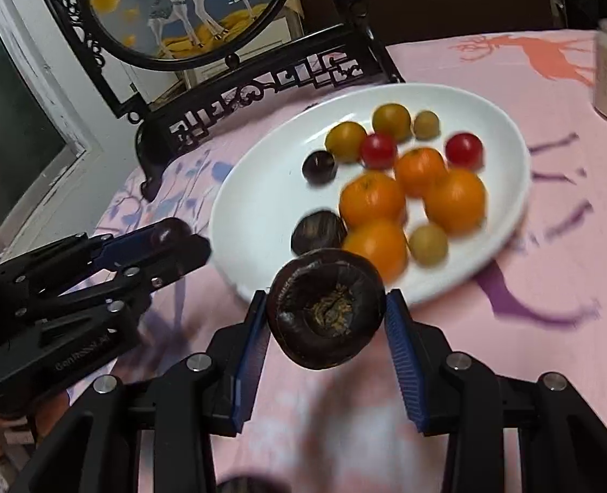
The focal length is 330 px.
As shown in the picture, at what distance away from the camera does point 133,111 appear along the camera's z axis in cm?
41.9

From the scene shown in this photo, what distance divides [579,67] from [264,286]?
0.420 m

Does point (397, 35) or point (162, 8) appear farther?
point (397, 35)

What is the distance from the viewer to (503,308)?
6.33 inches

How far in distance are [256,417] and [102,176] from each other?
127.4 centimetres

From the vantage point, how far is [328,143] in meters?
0.280

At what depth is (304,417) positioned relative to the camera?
0.173 m

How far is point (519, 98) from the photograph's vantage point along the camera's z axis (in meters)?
0.258

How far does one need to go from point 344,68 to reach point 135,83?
1.163 metres

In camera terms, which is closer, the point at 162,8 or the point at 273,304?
the point at 273,304

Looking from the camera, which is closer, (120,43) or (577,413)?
(577,413)

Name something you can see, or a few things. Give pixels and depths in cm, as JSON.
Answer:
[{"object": "dark wrinkled fruit", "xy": [326, 310], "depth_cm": 11.5}, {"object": "plate", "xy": [260, 192], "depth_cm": 31.0}]

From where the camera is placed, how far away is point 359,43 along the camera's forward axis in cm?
35.5

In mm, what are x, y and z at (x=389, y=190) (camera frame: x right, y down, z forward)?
(55, -35, 205)

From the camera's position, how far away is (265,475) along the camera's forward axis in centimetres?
15.8

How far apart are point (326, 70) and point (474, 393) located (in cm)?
41.8

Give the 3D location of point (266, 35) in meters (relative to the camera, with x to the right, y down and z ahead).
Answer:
(-0.149, -0.761, 1.031)

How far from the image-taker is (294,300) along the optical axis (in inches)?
4.51
